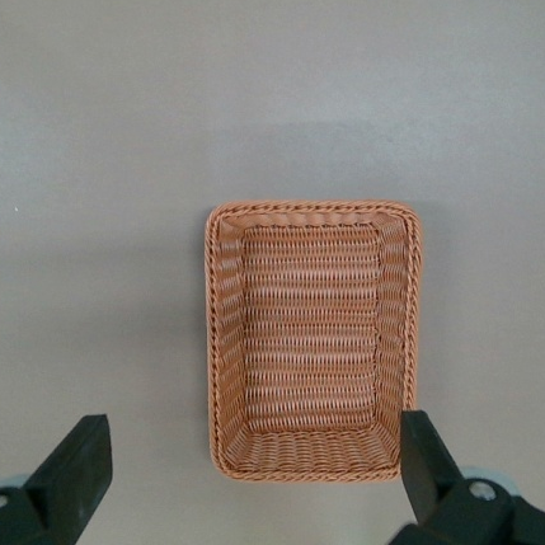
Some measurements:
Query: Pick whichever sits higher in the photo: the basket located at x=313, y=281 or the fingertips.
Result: The basket located at x=313, y=281 is higher in the photo.
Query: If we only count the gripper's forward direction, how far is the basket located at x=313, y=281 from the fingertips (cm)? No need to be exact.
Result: The basket located at x=313, y=281 is 44 centimeters ahead.
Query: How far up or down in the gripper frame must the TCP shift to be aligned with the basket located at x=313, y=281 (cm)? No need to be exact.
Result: Go 4 centimeters down.
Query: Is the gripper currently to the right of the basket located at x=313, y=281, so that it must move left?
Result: Nope
